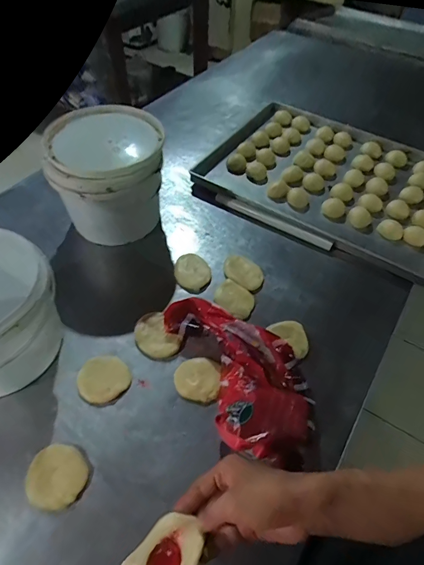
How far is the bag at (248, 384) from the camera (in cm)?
55.5
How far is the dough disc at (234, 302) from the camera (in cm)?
66.7
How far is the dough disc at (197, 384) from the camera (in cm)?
57.7
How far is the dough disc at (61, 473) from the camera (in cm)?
47.6
